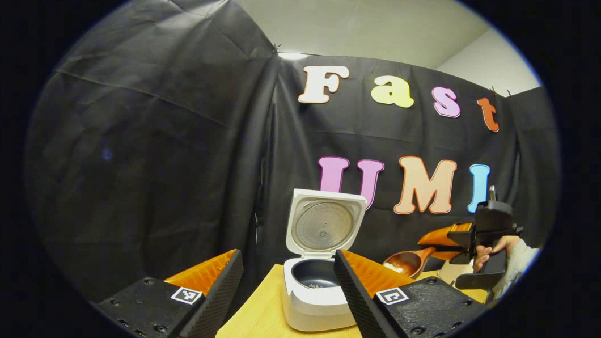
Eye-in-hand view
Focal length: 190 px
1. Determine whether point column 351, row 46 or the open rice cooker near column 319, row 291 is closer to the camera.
open rice cooker near column 319, row 291
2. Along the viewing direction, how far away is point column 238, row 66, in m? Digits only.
0.596
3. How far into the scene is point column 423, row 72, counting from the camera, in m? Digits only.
0.821
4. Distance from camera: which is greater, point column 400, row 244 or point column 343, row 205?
point column 400, row 244
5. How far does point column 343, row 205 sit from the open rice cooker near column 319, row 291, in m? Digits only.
0.287
